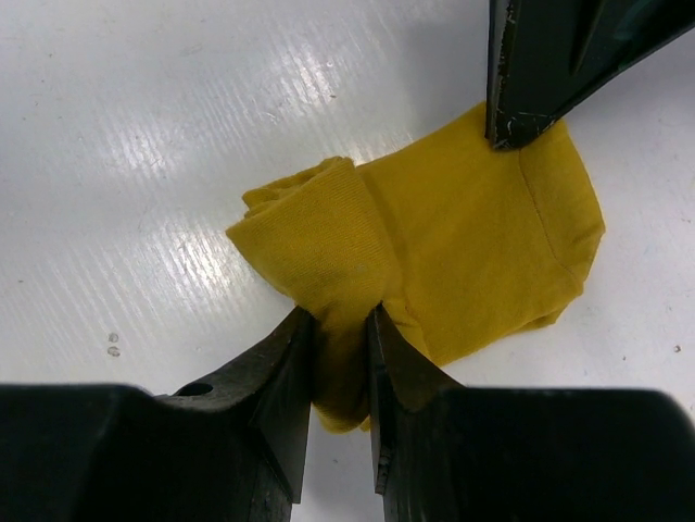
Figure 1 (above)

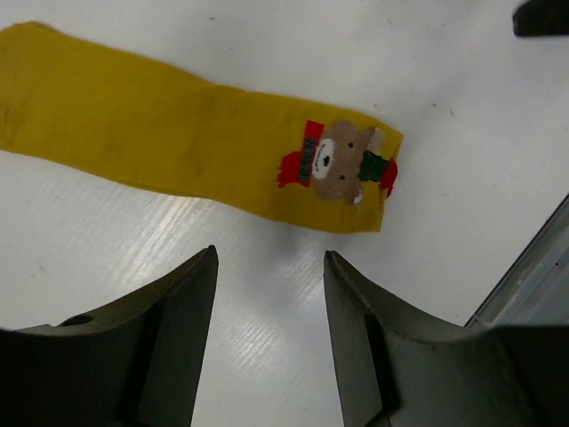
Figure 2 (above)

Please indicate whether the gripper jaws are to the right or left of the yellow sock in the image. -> right
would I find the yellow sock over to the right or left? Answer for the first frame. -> right
